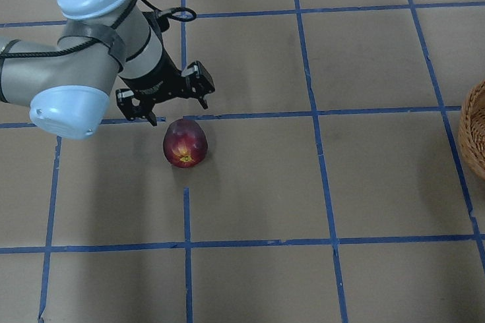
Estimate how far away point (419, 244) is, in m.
0.768
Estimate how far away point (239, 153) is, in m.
0.850
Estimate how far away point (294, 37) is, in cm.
94.6
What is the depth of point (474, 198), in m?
0.796
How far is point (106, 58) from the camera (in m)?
0.507
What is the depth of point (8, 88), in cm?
50.4
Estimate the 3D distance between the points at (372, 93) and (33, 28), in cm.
70.7
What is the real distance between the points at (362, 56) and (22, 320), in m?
0.785
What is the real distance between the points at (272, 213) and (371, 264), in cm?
17.6
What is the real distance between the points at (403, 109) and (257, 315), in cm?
46.6
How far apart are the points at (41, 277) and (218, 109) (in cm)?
43.6
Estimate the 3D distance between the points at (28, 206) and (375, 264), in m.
0.604
